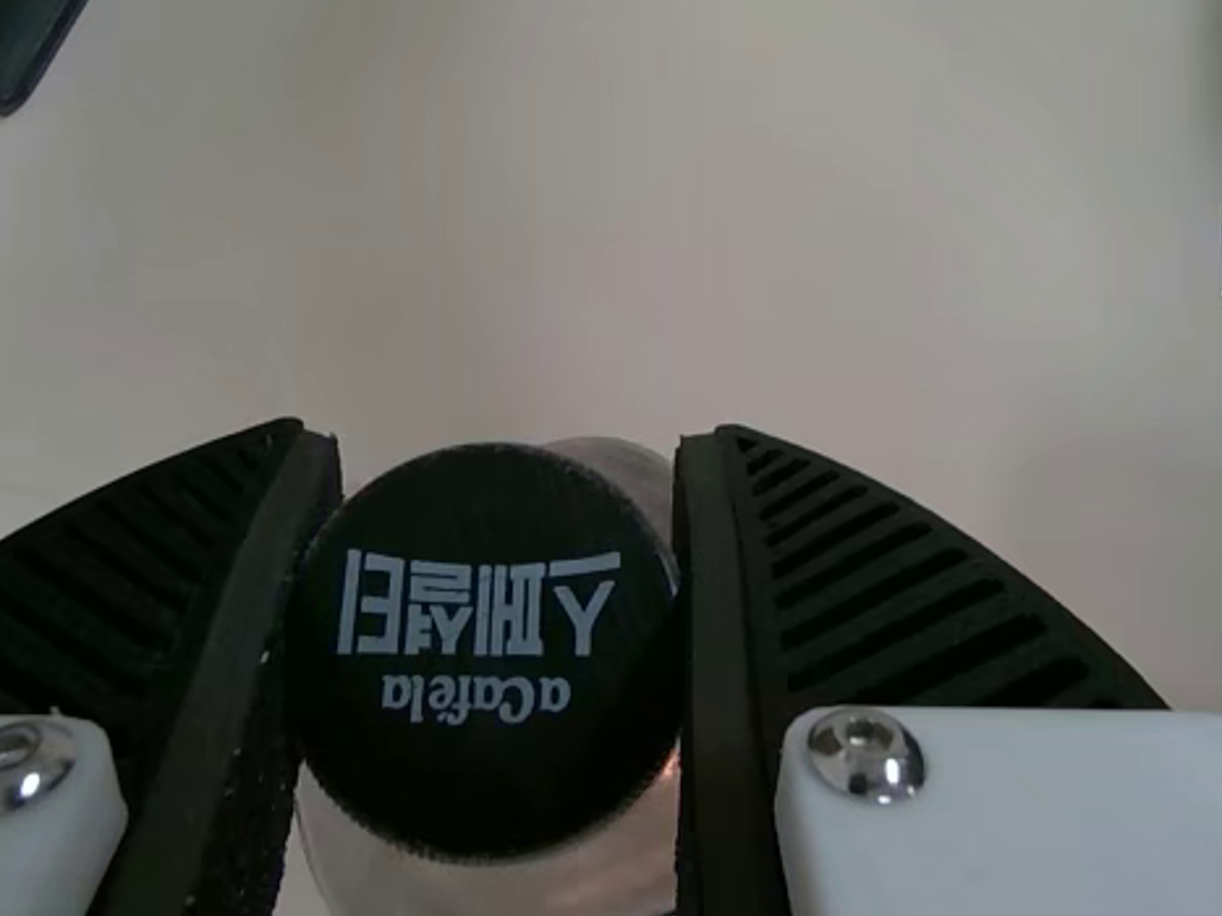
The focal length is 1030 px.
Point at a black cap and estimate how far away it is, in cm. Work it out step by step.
Pixel: (482, 621)
Edge pixels: (469, 446), (501, 853)
Span in pixels = sqrt((501 - 469)^2 + (853 - 446)^2) = 408 px
Real span ≈ 3.8 cm
Distance from the camera = focal length * real span / span in pixels = 1030 * 3.8 / 408 = 9.6 cm
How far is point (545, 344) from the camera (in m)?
0.32
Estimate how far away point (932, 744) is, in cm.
6.9
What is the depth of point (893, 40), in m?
0.37
